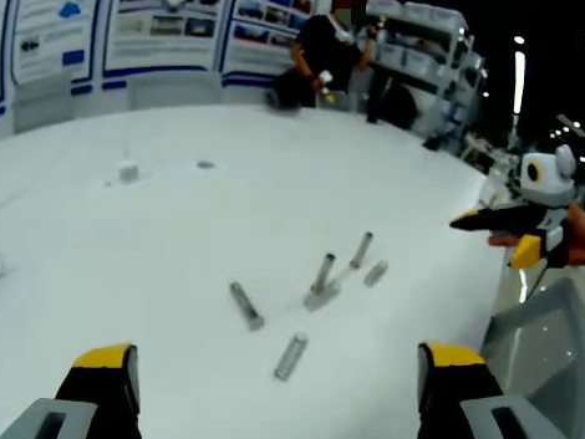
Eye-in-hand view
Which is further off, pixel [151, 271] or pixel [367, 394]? Pixel [151, 271] is the farther one.
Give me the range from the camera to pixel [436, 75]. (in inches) Its depth is about 81.9 in.
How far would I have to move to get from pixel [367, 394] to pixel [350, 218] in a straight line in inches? Straight line: 12.8 in.
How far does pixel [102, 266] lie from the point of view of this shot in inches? It's about 10.1 in away.
